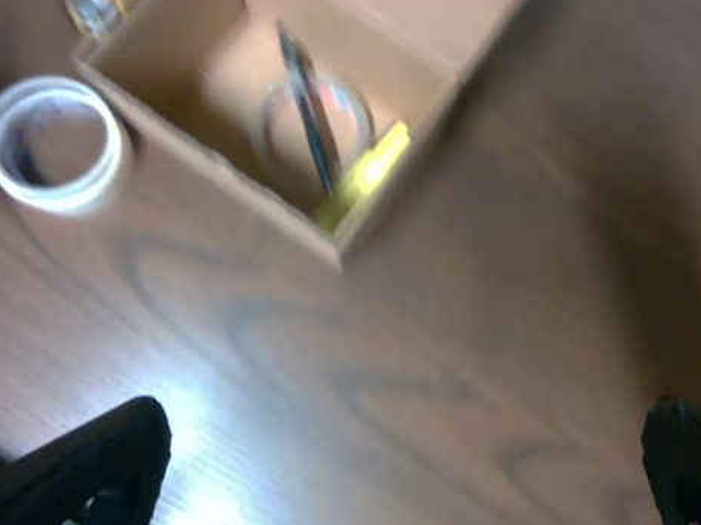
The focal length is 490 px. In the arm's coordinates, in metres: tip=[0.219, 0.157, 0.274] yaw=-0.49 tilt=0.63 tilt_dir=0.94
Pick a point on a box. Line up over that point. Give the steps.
Box: pixel (187, 66)
Where the gripper would land: (362, 372)
Gap right in the picture ≈ -0.140 m
Gap up in the picture ≈ 0.228 m
Picture right, in the arm's axes = (cos(yaw), sin(yaw)) = (cos(-0.49), sin(-0.49)) = (0.882, -0.471)
Picture up, in the arm's axes = (-sin(yaw), cos(yaw)) = (0.471, 0.882)
Move = gap right × picture right + gap up × picture up = -0.140 × (0.882, -0.471) + 0.228 × (0.471, 0.882) = (-0.016, 0.267) m
Goal = tip + move = (0.219, 0.157) + (-0.016, 0.267) = (0.203, 0.424) m
Length of the move = √((-0.016)² + 0.267²) = 0.267 m
Lined up before moving (within 0.02 m)? 0.267 ≥ 0.02, so no
